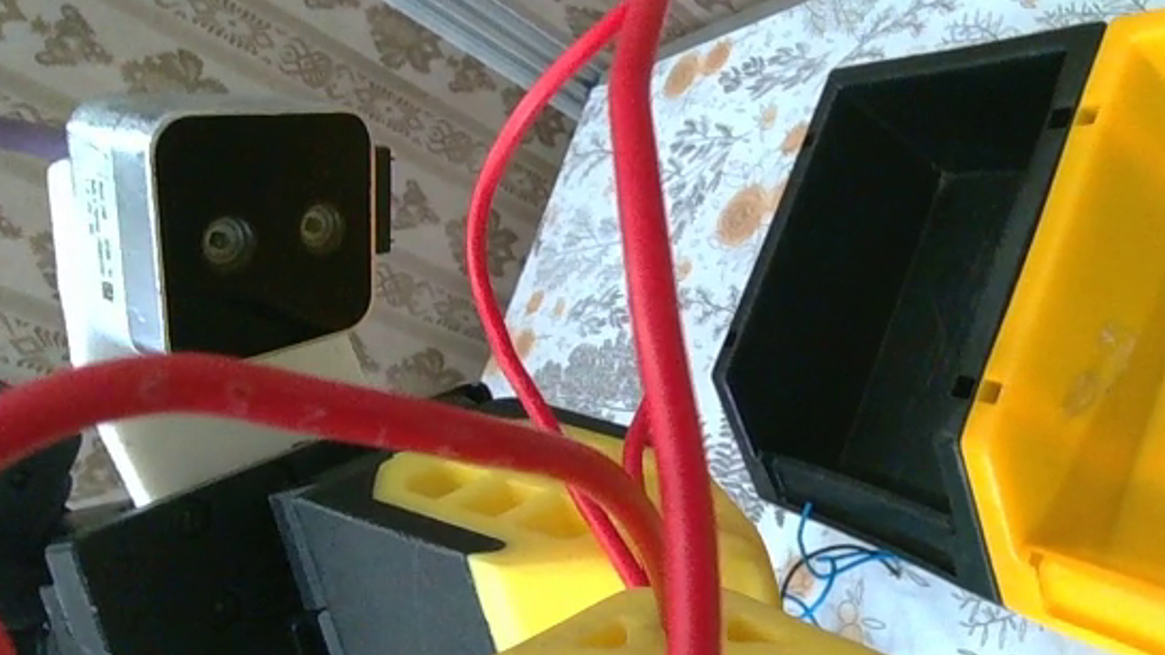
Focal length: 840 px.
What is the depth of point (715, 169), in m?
0.542
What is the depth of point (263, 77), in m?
0.666
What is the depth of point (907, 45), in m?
0.444
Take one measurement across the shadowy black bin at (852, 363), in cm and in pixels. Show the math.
True size ≈ 18.1 cm
Opposite edges: (846, 529), (937, 53)
Size in the image = √((937 - 846)² + (529 - 53)²) = 485 px
